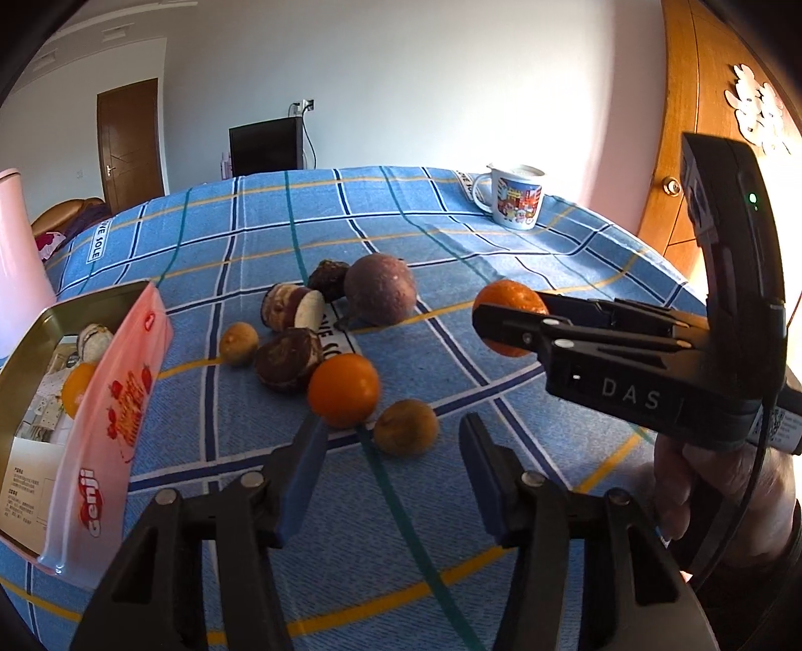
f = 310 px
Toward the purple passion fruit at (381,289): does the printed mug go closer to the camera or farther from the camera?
closer
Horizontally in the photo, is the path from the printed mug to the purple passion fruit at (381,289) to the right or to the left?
left
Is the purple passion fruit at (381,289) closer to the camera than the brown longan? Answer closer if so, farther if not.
farther
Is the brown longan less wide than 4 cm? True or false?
True
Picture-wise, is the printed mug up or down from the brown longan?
up
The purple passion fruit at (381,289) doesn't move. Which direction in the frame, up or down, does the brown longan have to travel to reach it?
up
